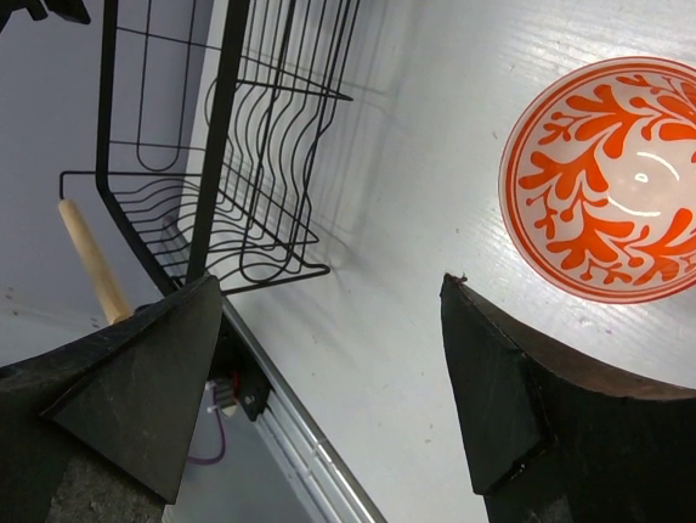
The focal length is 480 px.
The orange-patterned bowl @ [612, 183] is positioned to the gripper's right.
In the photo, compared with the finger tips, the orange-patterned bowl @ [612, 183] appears higher.
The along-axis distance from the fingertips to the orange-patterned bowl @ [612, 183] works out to 11 cm.
